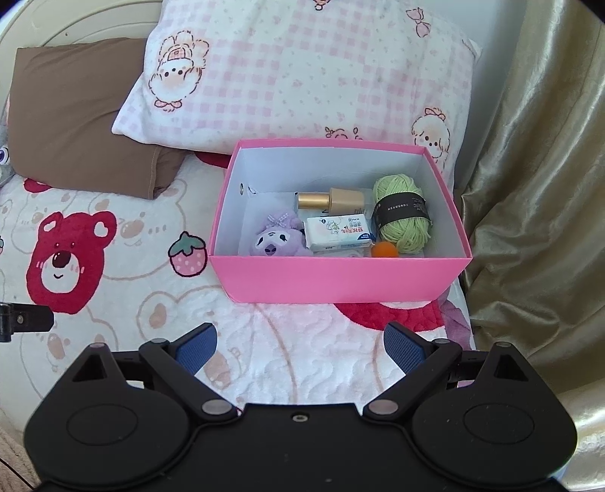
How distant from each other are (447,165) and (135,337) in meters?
0.606

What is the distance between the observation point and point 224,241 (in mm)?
327

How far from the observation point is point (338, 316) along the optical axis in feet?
1.163

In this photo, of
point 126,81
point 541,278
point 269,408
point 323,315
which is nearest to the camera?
point 269,408

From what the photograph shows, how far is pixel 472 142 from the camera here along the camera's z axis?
0.553 metres

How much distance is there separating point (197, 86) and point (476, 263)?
72.7cm

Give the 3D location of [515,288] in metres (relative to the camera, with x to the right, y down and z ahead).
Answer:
(0.514, 0.061, 0.528)

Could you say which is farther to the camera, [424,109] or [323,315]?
[424,109]

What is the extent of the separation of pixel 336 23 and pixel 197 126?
11.83 inches

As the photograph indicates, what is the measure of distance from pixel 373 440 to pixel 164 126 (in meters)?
0.492

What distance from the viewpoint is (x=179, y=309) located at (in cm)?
35.2

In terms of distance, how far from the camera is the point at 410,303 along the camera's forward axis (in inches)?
14.18

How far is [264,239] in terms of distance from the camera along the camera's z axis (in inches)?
14.52

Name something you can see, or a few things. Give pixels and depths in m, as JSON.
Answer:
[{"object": "pink checked pillow", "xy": [310, 76], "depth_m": 0.400}]

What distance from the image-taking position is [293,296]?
34.2 centimetres

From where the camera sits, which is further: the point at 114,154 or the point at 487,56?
the point at 487,56

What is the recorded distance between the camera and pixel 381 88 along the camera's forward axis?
0.409m

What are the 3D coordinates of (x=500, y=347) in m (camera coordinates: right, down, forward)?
(0.070, 0.029, 0.077)
